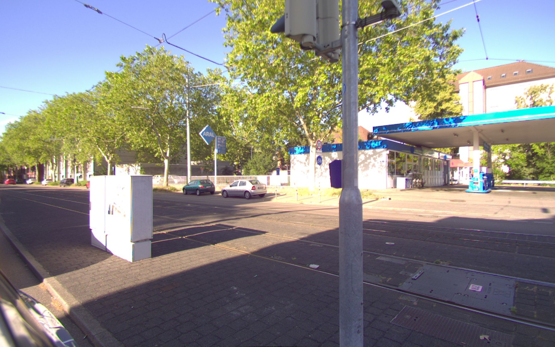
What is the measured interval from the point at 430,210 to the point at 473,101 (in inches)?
1849

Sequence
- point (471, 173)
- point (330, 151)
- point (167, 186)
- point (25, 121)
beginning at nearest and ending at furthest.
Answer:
point (330, 151) → point (167, 186) → point (471, 173) → point (25, 121)

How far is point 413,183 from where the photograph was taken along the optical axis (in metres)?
24.6

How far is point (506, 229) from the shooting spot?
723 cm

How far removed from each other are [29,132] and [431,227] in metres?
78.9

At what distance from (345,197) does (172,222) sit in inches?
502

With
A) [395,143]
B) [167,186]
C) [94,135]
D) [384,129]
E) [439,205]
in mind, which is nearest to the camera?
[439,205]

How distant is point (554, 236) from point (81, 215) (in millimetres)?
14364

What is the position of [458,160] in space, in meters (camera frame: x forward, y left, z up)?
(48.91, -31.45, 2.05)

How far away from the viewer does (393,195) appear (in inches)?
757

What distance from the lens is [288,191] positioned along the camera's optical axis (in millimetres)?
24086

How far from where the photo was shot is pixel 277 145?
6163 centimetres

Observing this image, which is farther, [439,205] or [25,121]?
[25,121]

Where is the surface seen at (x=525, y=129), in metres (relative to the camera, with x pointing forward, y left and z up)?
(21.26, -18.61, 3.07)

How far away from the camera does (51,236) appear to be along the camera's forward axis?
693 cm

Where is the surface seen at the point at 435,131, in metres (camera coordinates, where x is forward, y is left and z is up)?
(21.80, -12.25, 3.02)

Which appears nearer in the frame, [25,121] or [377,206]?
[377,206]

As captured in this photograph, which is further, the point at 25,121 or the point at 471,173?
the point at 25,121

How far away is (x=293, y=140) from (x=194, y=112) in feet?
105

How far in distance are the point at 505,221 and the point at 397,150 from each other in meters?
15.9

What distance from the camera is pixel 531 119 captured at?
1756 centimetres

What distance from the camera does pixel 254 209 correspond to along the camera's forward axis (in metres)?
12.4

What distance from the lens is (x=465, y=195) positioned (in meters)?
18.6
